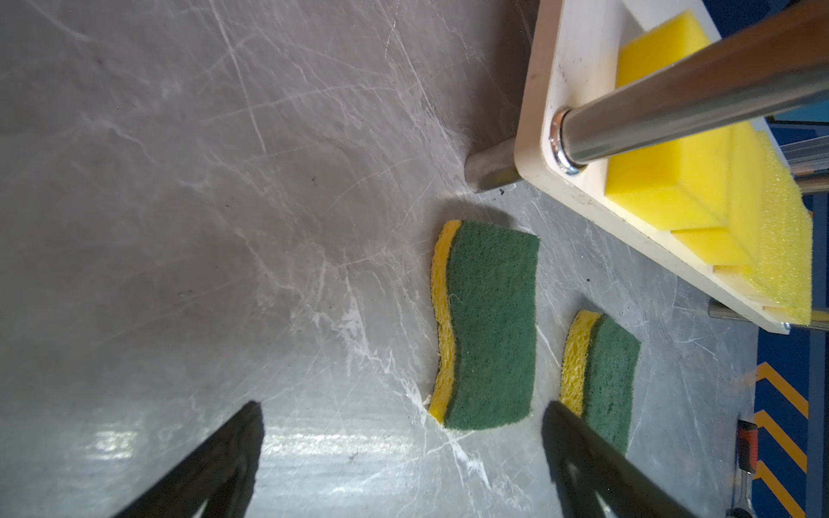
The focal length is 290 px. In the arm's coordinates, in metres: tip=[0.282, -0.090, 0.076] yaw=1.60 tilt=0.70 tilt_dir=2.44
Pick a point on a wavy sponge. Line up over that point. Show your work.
Wavy sponge: pixel (485, 260)
Where the gripper would land: (338, 362)
Gap right in the picture ≈ 0.081 m
Gap up in the picture ≈ 0.051 m
Picture right, in the arm's axes = (cos(yaw), sin(yaw)) = (cos(1.60), sin(1.60)) = (-0.029, 1.000)
Picture up, in the arm's axes = (-sin(yaw), cos(yaw)) = (-1.000, -0.029)
Move = gap right × picture right + gap up × picture up = 0.081 × (-0.029, 1.000) + 0.051 × (-1.000, -0.029) = (-0.053, 0.080) m
Target = tip + move = (0.282, -0.090) + (-0.053, 0.080) = (0.229, -0.010) m
Length of the move = √((-0.053)² + 0.080²) = 0.096 m
Already lined up (within 0.02 m)? 0.096 ≥ 0.02, so no
